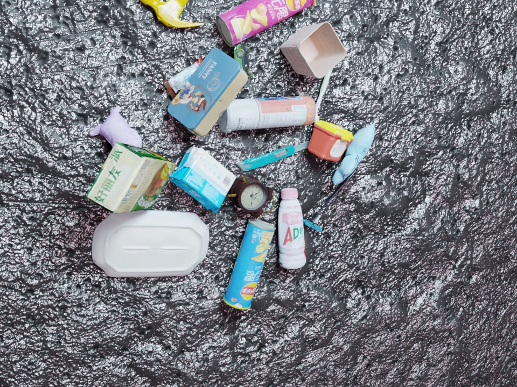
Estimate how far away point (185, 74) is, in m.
1.025
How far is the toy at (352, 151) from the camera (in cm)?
121.0
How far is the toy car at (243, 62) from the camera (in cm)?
106.7
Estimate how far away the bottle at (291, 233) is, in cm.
121.6
